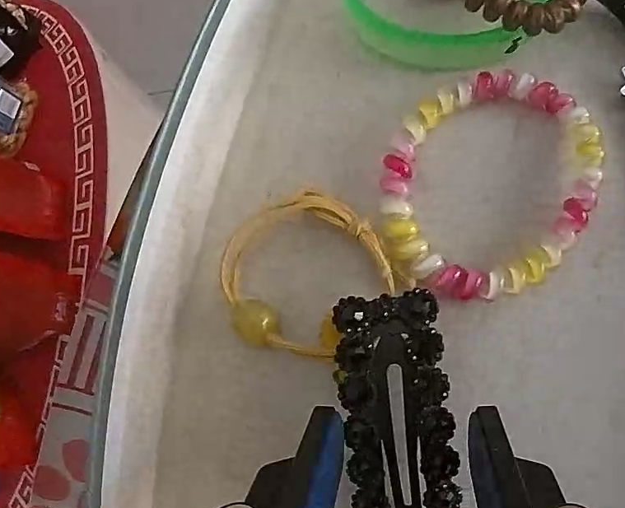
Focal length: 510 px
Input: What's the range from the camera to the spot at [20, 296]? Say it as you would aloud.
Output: Thirty-five centimetres
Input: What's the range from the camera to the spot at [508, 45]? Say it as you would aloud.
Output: Fourteen centimetres
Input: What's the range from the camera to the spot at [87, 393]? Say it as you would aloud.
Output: Fifteen centimetres
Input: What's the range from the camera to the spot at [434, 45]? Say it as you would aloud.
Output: Fifteen centimetres
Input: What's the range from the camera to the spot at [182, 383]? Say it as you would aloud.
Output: Fifteen centimetres
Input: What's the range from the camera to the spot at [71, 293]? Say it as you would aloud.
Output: Forty-one centimetres
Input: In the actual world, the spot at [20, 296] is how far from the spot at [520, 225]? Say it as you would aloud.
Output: Thirty-seven centimetres
